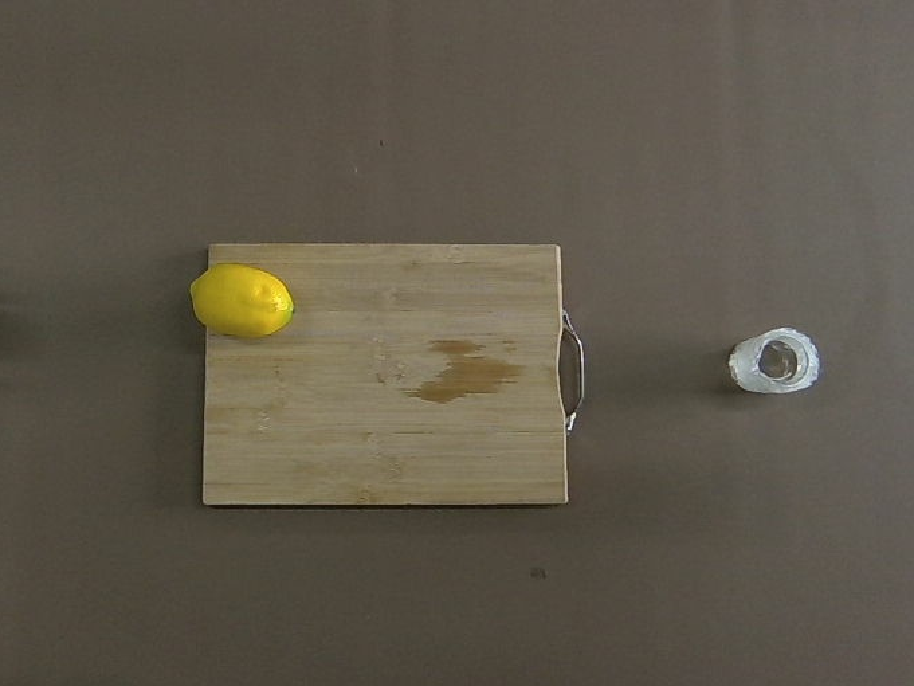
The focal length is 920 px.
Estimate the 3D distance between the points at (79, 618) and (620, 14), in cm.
78.2
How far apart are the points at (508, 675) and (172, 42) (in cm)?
69.0
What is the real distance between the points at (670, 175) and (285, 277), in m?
0.389
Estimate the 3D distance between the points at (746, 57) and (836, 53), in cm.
9.0
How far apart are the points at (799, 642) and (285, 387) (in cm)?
52.9
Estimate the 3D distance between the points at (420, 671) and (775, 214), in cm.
55.2
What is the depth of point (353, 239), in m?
0.883
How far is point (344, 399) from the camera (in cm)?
85.1
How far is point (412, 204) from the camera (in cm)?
89.6
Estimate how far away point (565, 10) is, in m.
0.929
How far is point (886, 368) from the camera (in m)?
0.884
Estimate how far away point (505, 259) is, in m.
0.872
